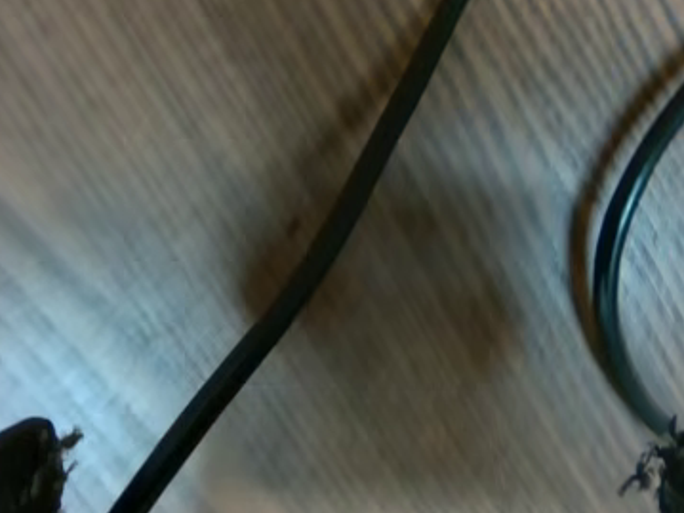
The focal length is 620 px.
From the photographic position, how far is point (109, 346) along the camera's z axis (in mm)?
140

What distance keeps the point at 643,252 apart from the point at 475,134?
0.146 ft

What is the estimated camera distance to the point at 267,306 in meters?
0.136

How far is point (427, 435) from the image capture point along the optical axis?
14.1 cm

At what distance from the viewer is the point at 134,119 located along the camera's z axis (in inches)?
5.12

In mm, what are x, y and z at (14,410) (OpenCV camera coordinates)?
(-74, 35, 144)

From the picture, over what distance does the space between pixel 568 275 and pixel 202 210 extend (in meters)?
0.080

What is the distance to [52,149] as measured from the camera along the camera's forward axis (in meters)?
0.132

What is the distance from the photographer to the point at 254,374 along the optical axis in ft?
0.459

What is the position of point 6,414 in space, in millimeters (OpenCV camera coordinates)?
(-76, 36, 145)

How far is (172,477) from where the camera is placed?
146 millimetres

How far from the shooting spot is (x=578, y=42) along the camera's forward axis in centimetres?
12.2

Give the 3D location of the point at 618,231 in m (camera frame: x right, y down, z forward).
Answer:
(0.058, -0.005, 0.127)

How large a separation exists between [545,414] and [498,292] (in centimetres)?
3.1

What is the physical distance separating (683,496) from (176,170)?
109mm

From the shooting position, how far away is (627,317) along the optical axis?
133 millimetres

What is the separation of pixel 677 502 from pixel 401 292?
0.064 metres

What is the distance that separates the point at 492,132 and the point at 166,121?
68 millimetres
